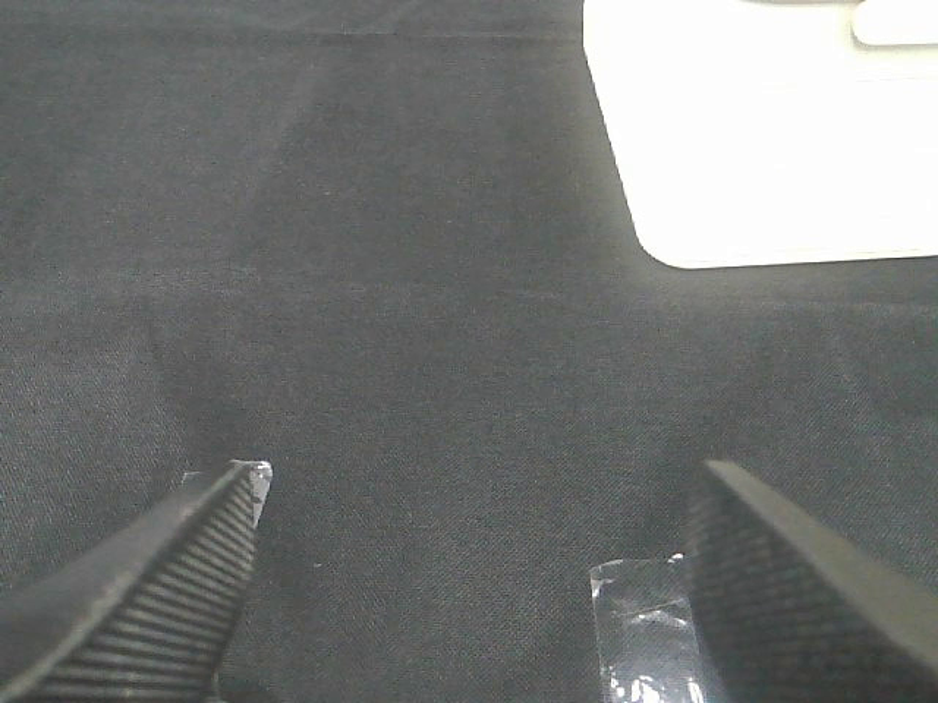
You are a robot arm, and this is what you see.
The dark cloth at <317, 237> sits 503 mm from the camera.
To be in line with the dark cloth at <317, 237>, the fingertips should slide 96 mm left.
